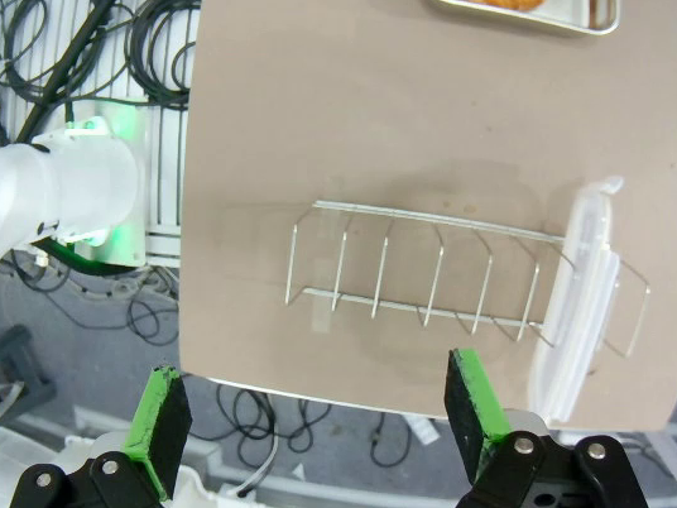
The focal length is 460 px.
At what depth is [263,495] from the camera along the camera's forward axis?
5.055 feet

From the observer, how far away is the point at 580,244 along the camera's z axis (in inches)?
13.54

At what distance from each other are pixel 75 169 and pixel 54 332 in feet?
4.793

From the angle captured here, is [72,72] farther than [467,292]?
Yes

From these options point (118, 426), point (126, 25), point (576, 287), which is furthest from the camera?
point (118, 426)

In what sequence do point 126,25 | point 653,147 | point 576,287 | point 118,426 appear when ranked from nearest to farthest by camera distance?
point 576,287 → point 653,147 → point 126,25 → point 118,426

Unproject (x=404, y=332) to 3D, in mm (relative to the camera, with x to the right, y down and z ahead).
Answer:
(66, 78, 450)

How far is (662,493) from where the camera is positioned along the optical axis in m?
1.406

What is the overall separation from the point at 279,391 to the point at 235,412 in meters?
1.154

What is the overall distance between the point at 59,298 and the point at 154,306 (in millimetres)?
459

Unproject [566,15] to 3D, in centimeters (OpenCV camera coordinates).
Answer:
(22.5, -23.6, 37.0)

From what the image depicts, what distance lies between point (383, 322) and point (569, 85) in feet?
0.985

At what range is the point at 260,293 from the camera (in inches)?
18.12

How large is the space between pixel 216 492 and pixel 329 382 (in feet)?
4.411

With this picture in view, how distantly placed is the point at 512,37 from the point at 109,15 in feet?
1.815

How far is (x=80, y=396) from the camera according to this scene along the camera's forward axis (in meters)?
1.636

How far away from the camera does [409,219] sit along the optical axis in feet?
1.403

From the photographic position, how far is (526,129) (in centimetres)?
39.9

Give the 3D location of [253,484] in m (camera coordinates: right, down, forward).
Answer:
(-0.313, 0.850, 1.526)

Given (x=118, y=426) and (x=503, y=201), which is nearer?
(x=503, y=201)

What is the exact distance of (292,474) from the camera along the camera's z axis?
1.542m

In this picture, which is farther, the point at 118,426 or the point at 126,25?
the point at 118,426

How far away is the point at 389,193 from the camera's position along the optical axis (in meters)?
0.427
